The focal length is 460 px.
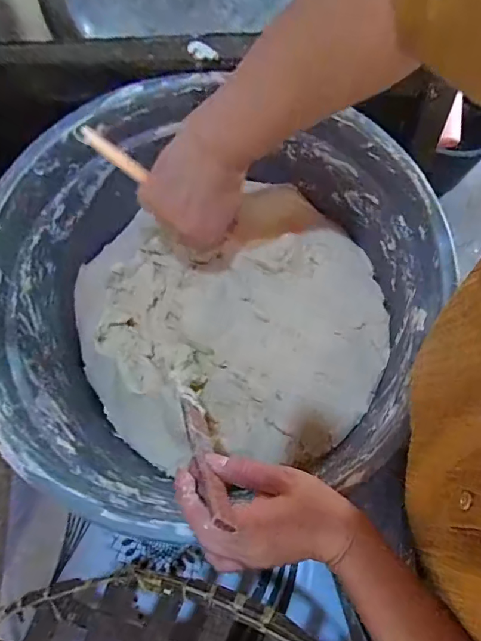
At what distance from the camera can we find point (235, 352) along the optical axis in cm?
47.6

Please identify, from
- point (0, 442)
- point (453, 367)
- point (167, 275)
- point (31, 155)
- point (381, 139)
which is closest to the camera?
point (453, 367)

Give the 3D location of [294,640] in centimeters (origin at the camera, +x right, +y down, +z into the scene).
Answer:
(3.4, 20.8, 26.8)

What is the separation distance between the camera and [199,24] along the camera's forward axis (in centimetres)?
62.4

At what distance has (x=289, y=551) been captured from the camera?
292mm

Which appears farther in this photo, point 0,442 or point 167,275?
point 167,275

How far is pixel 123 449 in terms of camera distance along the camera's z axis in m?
0.500

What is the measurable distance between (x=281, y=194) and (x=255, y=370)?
0.201 metres

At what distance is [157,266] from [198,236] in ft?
0.391

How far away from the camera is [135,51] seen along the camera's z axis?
47.0cm

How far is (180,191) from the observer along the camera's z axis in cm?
40.3

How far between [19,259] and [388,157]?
14.02 inches

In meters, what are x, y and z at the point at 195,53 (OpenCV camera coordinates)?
(-0.036, -0.236, 0.466)

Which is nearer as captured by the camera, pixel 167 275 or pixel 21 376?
pixel 21 376

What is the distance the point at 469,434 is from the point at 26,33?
3.166 ft

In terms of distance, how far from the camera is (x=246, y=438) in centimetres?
45.4

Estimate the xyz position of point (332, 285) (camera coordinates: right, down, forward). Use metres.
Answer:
(0.100, -0.035, 0.493)

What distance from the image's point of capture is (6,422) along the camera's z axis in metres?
0.394

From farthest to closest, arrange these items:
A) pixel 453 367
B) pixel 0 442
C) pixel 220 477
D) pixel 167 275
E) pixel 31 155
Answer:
pixel 167 275 > pixel 31 155 > pixel 0 442 > pixel 220 477 > pixel 453 367

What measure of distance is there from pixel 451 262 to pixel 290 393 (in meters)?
0.193

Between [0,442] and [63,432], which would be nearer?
[0,442]

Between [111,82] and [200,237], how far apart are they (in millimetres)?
179

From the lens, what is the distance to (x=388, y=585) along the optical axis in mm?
265
